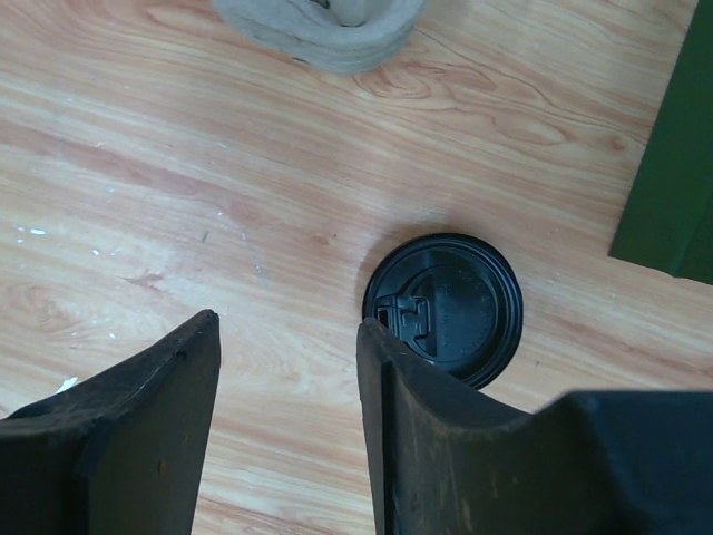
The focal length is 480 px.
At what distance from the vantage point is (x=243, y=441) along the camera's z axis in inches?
12.31

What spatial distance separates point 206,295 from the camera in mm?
293

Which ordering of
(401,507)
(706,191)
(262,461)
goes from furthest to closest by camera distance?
(262,461) → (706,191) → (401,507)

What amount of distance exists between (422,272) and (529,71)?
131 mm

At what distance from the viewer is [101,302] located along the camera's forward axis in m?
0.289

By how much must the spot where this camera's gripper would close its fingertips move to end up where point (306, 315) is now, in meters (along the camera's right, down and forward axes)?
(-0.010, 0.013, 0.153)

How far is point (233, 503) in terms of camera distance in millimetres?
320

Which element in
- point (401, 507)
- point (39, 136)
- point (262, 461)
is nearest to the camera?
point (401, 507)

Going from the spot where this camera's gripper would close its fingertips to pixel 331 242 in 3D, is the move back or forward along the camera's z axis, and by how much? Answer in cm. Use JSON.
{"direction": "forward", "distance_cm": 14.6}

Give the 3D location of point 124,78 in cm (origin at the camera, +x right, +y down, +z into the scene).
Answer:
(-13.6, -11.1, 26.7)

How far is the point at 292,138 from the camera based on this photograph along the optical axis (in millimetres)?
281

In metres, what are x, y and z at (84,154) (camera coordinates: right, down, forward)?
(-0.164, -0.068, 0.272)

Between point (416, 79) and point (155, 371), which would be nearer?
point (155, 371)

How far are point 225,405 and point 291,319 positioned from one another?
73 mm

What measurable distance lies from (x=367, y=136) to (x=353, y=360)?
0.139 meters

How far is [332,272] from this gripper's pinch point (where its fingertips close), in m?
0.150

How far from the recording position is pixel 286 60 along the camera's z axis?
274 millimetres

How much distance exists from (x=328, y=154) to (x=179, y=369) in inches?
8.14

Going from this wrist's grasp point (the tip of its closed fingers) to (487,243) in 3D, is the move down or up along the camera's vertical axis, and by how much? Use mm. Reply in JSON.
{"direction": "up", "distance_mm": 31}

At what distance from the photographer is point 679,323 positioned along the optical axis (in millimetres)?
322

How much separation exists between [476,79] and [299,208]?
5.01 inches

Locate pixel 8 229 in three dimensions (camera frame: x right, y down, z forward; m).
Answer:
(-0.217, -0.024, 0.276)

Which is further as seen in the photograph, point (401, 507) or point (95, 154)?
point (95, 154)

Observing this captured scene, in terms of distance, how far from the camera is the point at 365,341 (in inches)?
4.92

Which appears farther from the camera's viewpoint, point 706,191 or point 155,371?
point 706,191

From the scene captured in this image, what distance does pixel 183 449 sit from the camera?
103 millimetres
